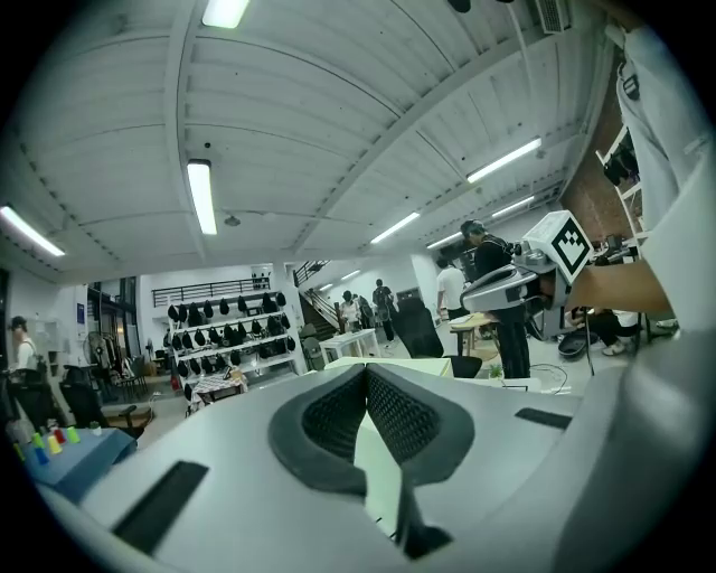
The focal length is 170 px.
- I wonder if the point at column 289, row 259 is further away from the camera than the point at column 336, row 246.
- Nope.
- Report the depth value at the point at column 411, row 336.
- Estimated at 1.54m.
- Estimate the camera's range to the point at column 222, row 199.
- Around 1.71m.
